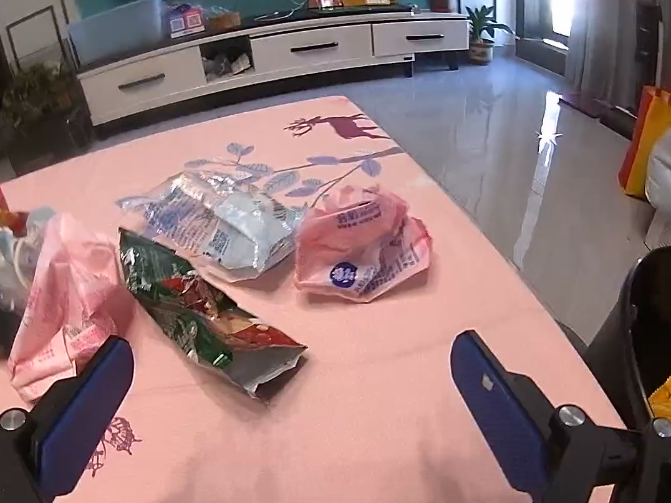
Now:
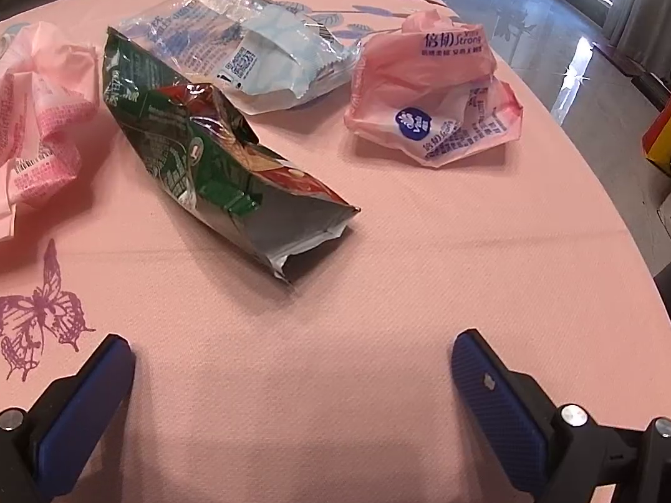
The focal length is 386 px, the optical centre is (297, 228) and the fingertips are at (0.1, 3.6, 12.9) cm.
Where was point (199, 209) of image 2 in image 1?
[199, 361]
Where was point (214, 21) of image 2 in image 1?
[195, 206]
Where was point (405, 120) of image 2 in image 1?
[336, 275]
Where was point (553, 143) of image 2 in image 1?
[470, 251]
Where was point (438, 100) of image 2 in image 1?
[360, 253]
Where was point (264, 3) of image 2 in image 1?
[230, 183]
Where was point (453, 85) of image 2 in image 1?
[366, 243]
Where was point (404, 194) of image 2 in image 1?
[344, 326]
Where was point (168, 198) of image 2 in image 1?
[179, 350]
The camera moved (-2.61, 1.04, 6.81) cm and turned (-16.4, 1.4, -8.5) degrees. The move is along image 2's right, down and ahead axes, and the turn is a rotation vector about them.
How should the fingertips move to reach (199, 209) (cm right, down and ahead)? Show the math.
Match in image 1: (199, 361)
Lens distortion: too large to triangulate
Estimated depth ≈ 10.9 cm
Right of the camera = (x - centre x) · depth / focal length = (199 - 297) · 10.9 / 386 = -2.8 cm
Down from the camera = (y - centre y) · depth / focal length = (209 - 228) · 10.9 / 386 = -0.5 cm
Offset = (right, down, depth) - fingertips = (-2.8, -0.5, 10.9) - (0.1, 3.6, 12.9) = (-2.9, -4.1, -2.0) cm
Between the fingers? no
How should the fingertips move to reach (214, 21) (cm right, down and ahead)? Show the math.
Match in image 1: (195, 206)
Lens distortion: too large to triangulate
Estimated depth ≈ 18.3 cm
Right of the camera ≈ -4.4 cm
Down from the camera ≈ -11.2 cm
Offset = (right, down, depth) - fingertips = (-4.4, -11.2, 18.3) - (0.1, 3.6, 12.9) = (-4.5, -14.8, 5.4) cm
Between the fingers? no
